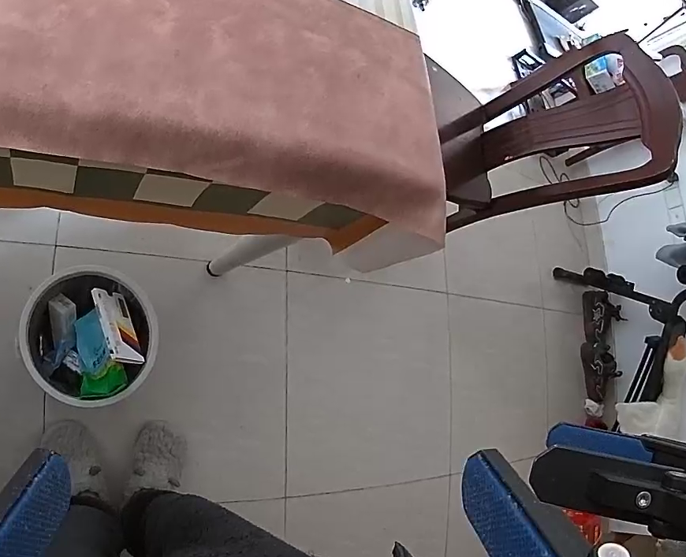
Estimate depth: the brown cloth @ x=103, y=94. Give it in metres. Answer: 0.38 meters.
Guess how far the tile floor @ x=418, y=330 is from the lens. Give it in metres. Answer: 1.45 meters.
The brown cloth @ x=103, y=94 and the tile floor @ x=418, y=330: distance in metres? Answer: 1.20 meters.
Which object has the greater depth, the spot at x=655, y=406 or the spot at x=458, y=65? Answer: The spot at x=458, y=65.
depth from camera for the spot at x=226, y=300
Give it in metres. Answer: 1.14 meters.
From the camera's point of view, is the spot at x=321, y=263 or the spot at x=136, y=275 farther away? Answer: The spot at x=321, y=263.
